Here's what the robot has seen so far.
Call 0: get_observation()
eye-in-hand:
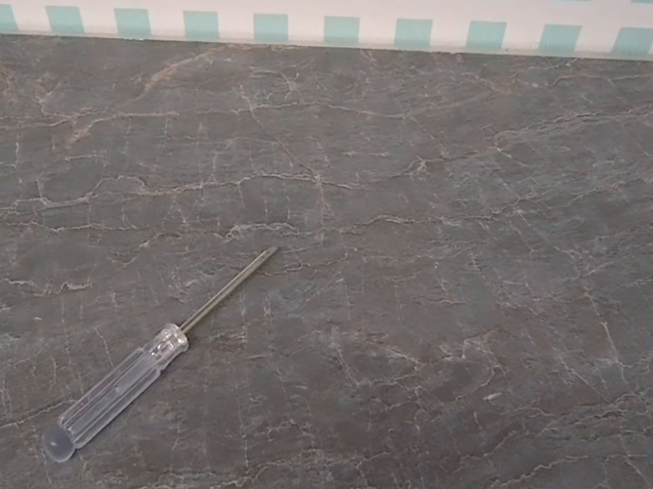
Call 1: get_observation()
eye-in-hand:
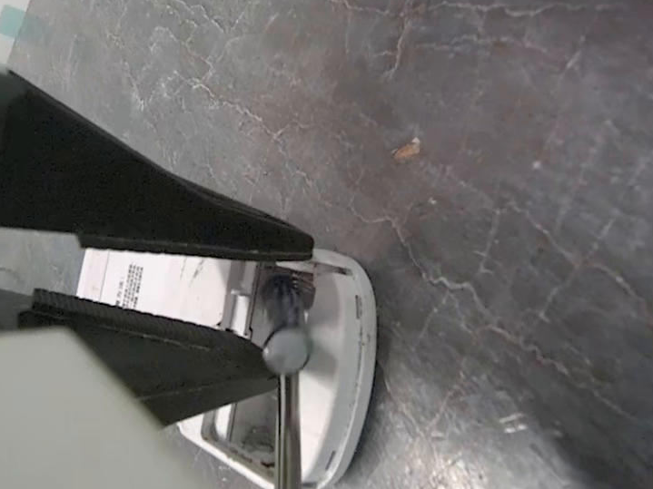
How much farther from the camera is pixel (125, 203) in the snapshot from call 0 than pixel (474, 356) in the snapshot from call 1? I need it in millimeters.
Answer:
232 mm
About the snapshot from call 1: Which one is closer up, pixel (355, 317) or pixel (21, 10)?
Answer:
pixel (355, 317)
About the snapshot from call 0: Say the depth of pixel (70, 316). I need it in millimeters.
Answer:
314 mm
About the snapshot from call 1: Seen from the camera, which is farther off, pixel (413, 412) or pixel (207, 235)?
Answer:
pixel (413, 412)
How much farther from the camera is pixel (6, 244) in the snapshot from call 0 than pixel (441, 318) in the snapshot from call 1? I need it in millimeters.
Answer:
203 mm
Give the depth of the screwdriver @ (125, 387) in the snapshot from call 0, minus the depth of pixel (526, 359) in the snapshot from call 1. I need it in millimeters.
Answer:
155 mm
